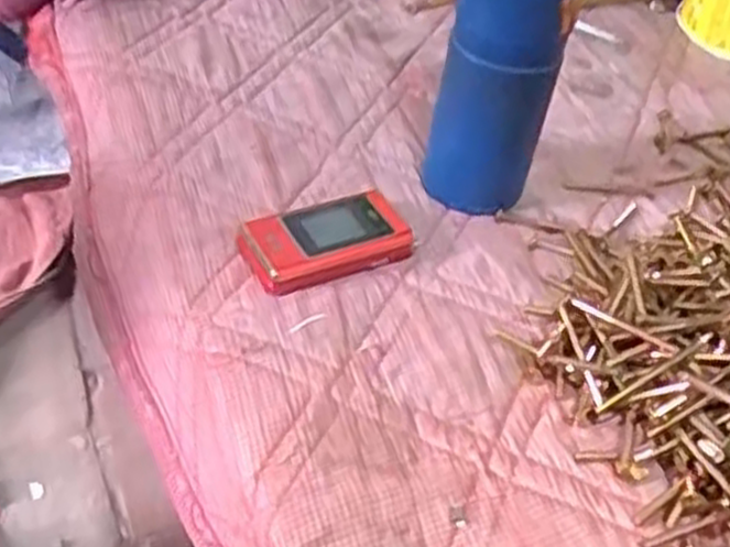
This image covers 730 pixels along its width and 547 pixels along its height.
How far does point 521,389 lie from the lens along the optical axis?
19.58 inches

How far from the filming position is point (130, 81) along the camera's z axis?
0.678m

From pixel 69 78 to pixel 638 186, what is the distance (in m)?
0.454

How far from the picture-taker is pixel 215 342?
49.4 cm

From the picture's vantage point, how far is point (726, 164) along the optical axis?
685mm

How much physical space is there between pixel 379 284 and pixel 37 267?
724 millimetres

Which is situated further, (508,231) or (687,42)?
(687,42)

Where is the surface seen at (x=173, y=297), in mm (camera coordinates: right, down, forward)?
(-114, 14, 525)

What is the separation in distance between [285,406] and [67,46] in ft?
1.385

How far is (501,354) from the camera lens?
51.0 centimetres

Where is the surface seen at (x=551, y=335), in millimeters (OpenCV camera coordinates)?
(109, 36, 514)

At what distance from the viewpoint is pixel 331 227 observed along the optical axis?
1.820 feet

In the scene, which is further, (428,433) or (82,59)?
(82,59)

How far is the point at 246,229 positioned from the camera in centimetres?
53.8

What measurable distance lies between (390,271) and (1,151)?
924 millimetres

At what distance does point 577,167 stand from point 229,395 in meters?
0.338

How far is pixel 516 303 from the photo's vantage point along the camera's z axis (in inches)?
21.38

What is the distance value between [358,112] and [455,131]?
12.0cm

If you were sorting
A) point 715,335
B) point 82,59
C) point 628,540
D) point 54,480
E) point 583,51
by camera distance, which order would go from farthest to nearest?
point 54,480 → point 583,51 → point 82,59 → point 715,335 → point 628,540

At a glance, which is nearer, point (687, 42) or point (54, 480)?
point (687, 42)

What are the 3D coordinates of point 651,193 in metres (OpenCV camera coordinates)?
(0.214, -0.060, 0.653)

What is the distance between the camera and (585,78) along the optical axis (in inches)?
30.06

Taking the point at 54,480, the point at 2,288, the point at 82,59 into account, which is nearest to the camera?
the point at 82,59
